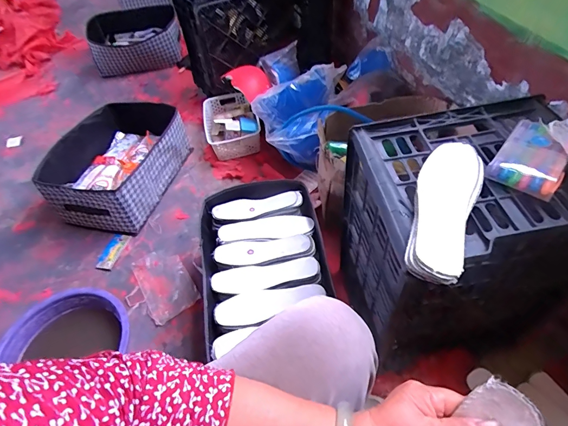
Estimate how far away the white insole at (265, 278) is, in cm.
77.5
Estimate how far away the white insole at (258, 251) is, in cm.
82.5
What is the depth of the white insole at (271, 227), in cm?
86.9
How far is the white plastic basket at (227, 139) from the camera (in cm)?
134.0
